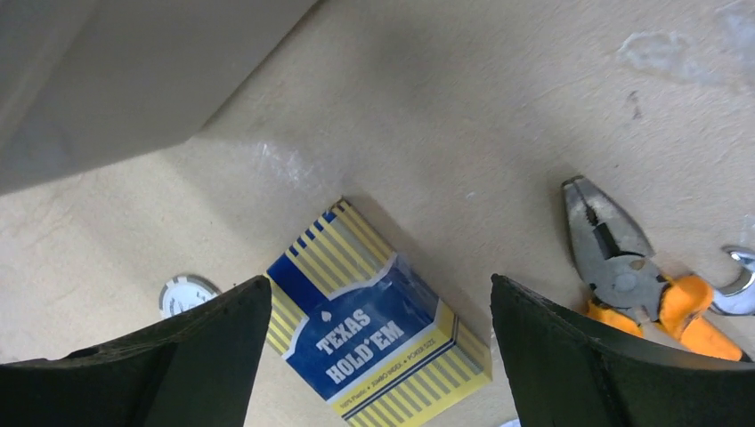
| finger-to-box near (378, 342) gap (millimeters) | 24 |
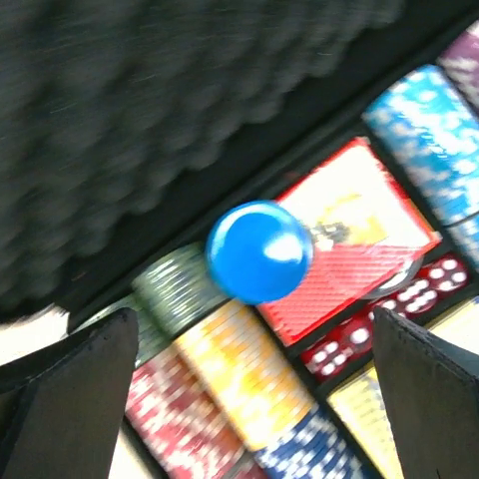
| finger-to-round blue button gap (millimeters) | 68 |
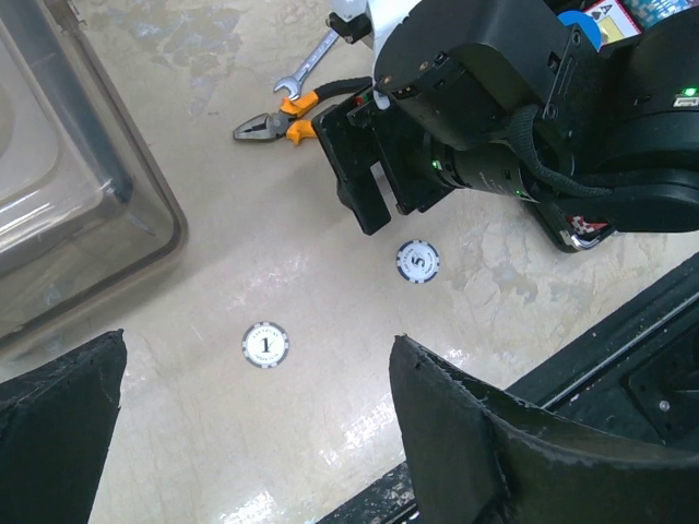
| finger-to-wrench near (305, 71) gap (millimeters) | 365 |
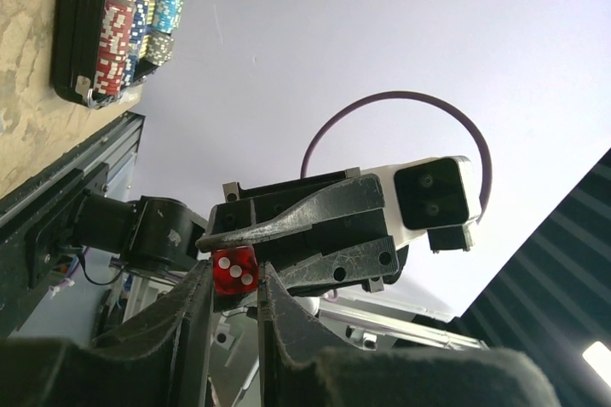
| finger-to-red die near (233, 271) gap (millimeters) | 3 |
